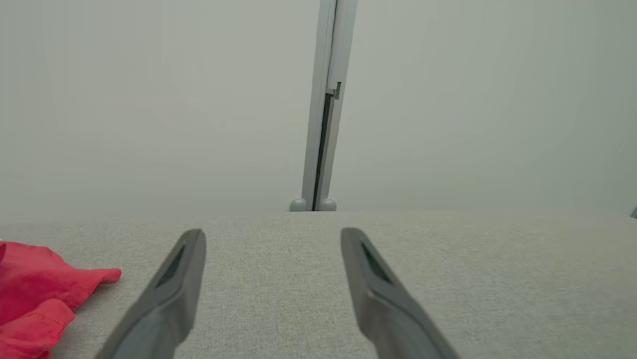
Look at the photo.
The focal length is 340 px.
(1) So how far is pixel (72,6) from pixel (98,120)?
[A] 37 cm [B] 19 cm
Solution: B
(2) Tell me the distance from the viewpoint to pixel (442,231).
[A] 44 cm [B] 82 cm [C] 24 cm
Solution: A
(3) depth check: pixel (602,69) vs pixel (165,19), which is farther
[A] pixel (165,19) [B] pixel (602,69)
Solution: B
